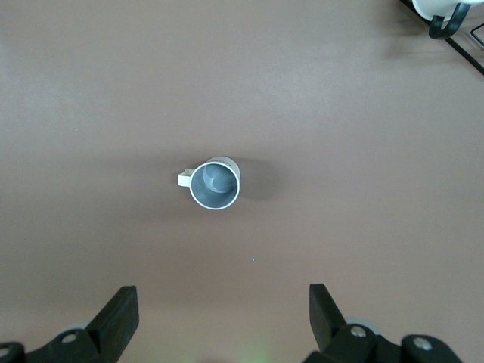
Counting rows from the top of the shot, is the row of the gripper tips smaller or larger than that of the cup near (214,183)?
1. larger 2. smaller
1
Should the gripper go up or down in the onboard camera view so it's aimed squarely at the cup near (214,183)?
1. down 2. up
2
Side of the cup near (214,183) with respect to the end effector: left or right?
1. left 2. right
1
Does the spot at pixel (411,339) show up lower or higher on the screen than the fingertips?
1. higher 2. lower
2
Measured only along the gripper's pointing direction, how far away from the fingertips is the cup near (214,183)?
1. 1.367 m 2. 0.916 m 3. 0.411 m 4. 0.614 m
3
